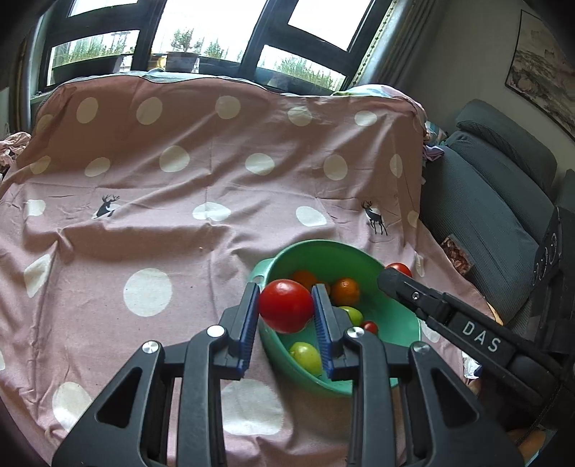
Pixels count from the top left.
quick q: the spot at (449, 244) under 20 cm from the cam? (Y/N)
N
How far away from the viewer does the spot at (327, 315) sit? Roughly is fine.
9 cm
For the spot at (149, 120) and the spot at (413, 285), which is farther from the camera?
The spot at (149, 120)
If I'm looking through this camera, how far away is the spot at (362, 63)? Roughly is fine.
92 cm
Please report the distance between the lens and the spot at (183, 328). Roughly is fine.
21 cm
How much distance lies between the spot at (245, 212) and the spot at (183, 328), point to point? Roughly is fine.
23 cm
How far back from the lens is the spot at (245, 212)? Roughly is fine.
39 cm
